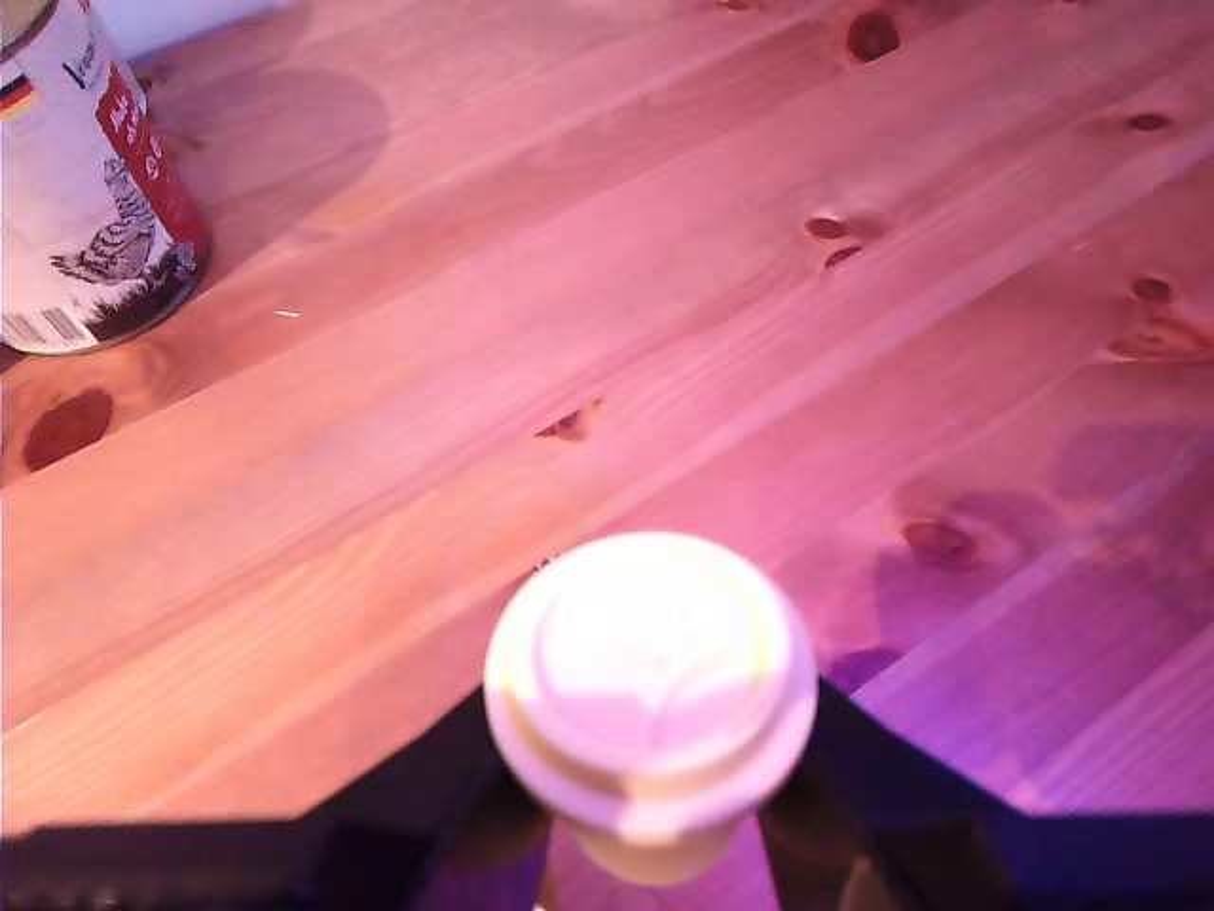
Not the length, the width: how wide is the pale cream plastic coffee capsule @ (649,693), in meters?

around 0.032 meters

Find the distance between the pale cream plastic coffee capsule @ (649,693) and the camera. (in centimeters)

around 8.2 centimeters

